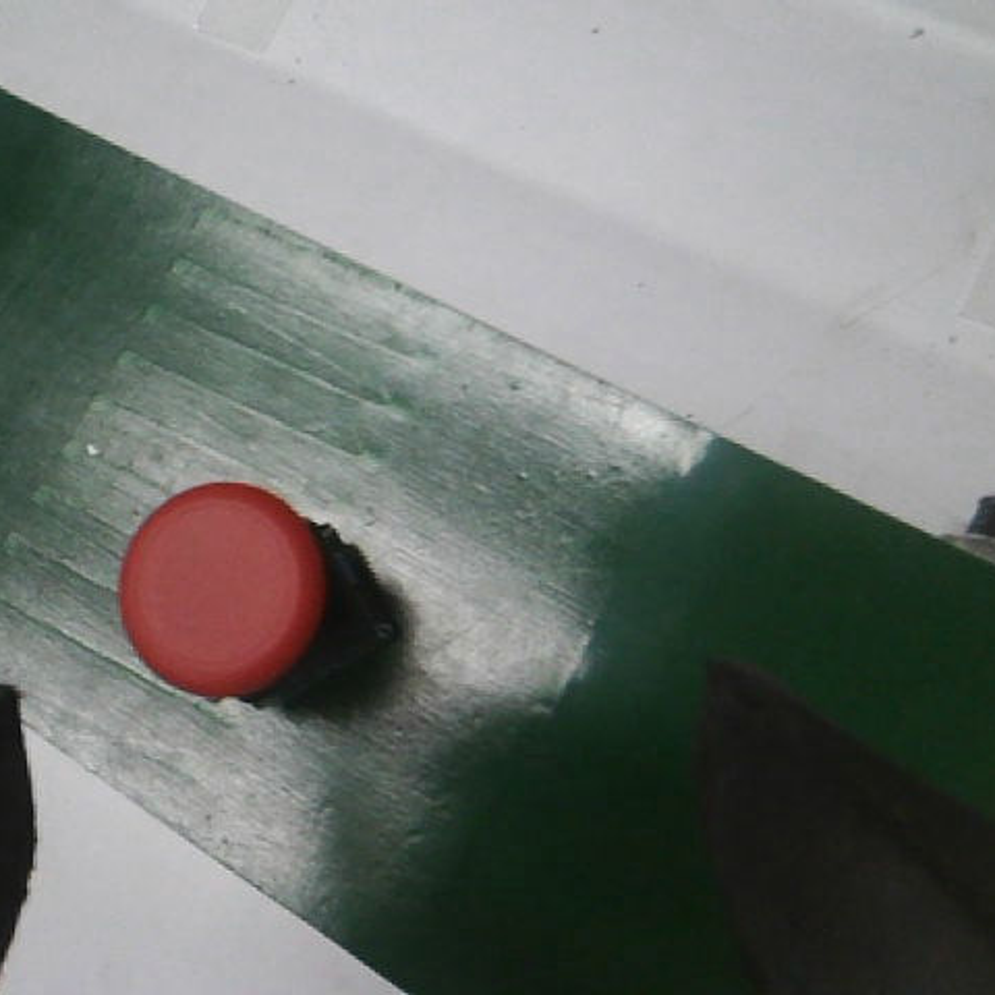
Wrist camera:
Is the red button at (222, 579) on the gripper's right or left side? Going by the photo, left.
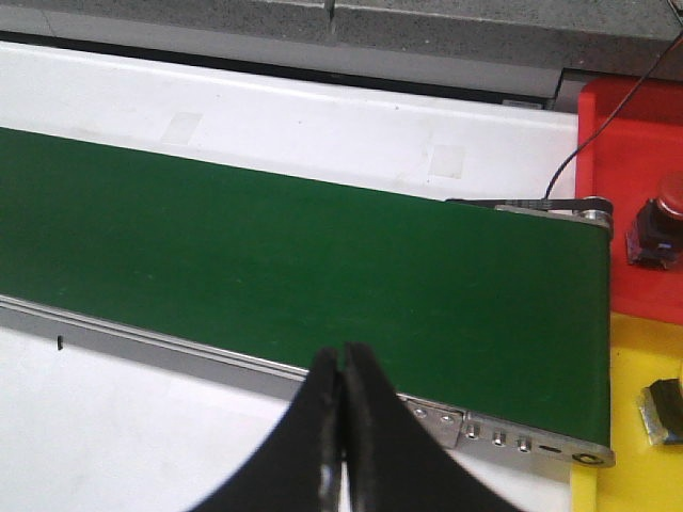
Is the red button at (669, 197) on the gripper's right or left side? Going by the photo, right.
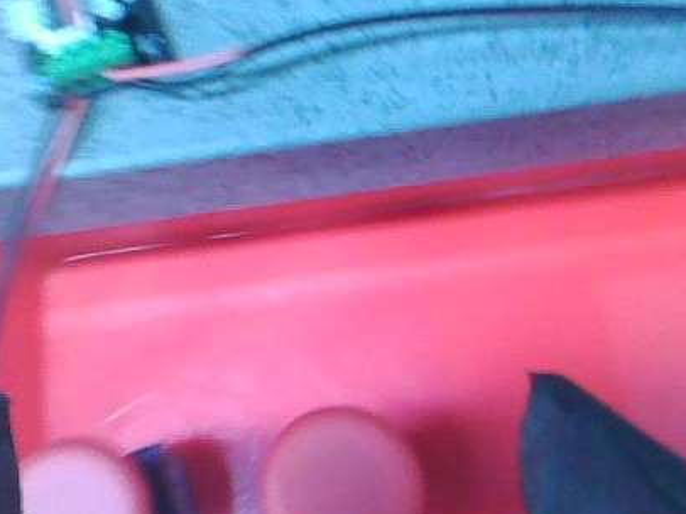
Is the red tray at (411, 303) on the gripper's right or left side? Going by the photo, right.
